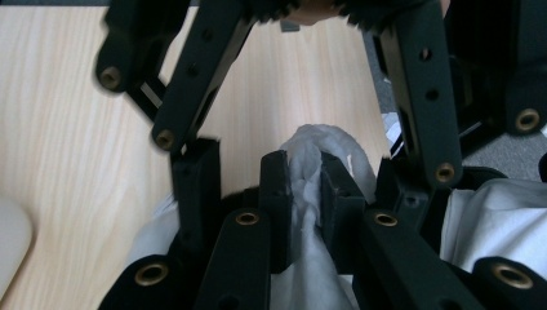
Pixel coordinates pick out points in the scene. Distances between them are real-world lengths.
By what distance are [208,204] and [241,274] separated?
29 mm

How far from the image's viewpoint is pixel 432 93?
2.47 inches

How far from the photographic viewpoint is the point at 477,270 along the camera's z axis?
0.216 feet

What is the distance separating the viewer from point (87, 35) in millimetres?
299

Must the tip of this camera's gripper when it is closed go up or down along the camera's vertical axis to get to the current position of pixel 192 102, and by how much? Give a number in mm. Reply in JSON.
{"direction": "up", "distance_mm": 20}

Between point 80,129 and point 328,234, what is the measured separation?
0.858 ft

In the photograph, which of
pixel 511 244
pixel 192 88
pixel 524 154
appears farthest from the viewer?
pixel 524 154

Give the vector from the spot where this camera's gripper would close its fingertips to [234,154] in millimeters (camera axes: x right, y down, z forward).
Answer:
(-46, -8, 143)

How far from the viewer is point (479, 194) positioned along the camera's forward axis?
344mm

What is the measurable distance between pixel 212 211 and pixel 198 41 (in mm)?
51

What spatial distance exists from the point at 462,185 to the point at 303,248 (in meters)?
0.43

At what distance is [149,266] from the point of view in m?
0.07

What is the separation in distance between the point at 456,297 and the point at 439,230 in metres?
0.35

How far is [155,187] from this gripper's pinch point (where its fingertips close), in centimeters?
17.1

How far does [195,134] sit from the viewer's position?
81mm

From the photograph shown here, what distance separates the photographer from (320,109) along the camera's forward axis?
0.918 ft

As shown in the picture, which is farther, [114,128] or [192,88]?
[114,128]

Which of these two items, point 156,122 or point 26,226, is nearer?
point 156,122

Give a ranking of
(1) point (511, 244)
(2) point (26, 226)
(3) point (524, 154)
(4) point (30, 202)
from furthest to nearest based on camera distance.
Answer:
(3) point (524, 154), (1) point (511, 244), (4) point (30, 202), (2) point (26, 226)

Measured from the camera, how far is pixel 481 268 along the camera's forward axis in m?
0.07

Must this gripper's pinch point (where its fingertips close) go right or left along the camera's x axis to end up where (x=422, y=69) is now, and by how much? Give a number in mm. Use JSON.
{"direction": "right", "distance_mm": 22}

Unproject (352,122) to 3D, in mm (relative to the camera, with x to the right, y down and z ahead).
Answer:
(78, -33, 276)

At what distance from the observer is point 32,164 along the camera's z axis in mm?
243

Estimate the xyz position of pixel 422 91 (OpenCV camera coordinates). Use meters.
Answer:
(0.033, -0.014, 0.061)

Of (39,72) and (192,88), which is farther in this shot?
(39,72)

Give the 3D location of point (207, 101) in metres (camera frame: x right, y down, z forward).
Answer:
(-0.018, -0.014, 0.075)

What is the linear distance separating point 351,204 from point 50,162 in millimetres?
271
